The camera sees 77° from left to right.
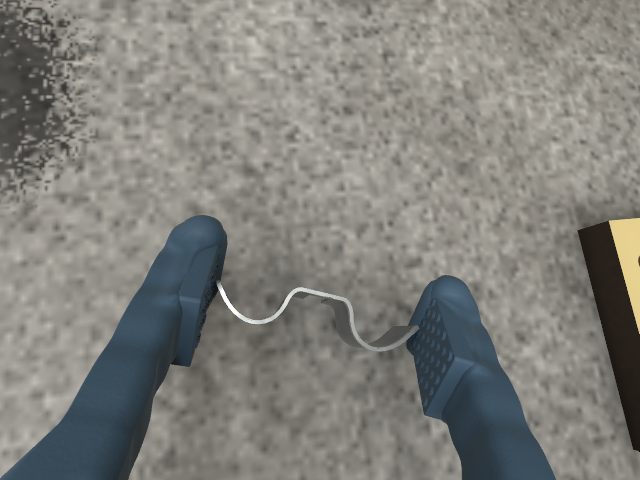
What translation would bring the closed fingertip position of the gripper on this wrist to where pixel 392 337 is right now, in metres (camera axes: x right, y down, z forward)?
(0.025, 0.019, 0.005)

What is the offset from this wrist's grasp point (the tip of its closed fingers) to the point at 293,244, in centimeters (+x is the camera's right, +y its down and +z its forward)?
(-1.2, -1.4, 3.8)

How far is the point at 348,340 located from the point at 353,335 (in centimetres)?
1.3

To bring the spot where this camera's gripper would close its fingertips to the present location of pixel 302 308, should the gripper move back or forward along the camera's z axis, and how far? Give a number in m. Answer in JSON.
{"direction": "forward", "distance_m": 0.032}

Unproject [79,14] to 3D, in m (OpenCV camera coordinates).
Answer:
(-0.108, -0.101, 0.180)

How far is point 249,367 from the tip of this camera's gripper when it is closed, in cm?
5.1

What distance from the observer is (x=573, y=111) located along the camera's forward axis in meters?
0.21

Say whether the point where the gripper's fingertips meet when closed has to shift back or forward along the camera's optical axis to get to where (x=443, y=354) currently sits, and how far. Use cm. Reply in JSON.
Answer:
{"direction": "back", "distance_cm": 2.7}

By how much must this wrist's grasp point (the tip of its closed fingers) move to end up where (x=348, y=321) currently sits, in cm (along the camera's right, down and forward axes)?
(0.9, 1.1, -0.5)

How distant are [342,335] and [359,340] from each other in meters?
0.02

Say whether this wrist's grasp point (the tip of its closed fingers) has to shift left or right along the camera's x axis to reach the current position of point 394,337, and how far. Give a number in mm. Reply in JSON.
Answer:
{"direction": "right", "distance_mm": 25}

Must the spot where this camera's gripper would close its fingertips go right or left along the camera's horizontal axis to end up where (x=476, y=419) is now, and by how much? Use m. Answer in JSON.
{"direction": "right", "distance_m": 0.036}

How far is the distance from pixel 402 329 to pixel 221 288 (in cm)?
6.3

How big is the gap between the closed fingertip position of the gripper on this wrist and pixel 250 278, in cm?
4.3

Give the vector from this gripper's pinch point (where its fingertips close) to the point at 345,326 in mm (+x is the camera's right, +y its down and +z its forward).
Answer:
(8, 14, 0)

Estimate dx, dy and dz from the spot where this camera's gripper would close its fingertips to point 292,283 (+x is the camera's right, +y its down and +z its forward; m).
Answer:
(-0.012, 0.003, 0.034)

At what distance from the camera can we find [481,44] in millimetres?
213

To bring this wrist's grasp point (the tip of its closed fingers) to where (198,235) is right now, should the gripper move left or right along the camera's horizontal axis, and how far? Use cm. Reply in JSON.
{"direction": "left", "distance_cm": 3.6}

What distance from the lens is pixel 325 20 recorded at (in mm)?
200

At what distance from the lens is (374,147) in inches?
7.44
